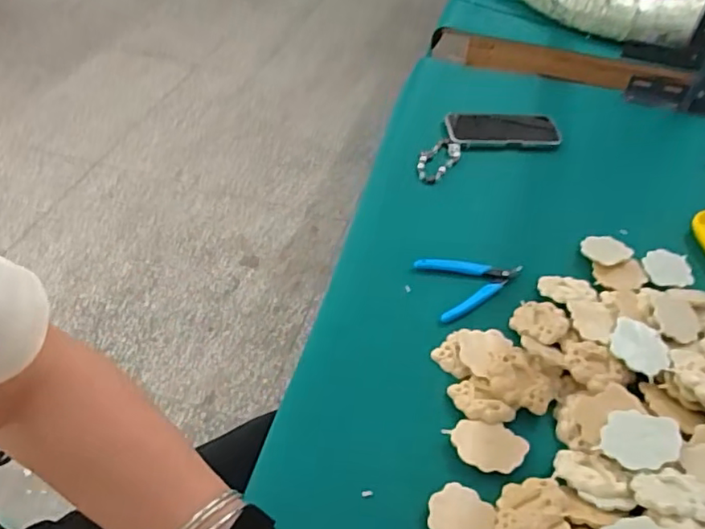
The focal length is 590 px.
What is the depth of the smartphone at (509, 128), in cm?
90.3
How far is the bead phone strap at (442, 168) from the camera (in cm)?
84.4
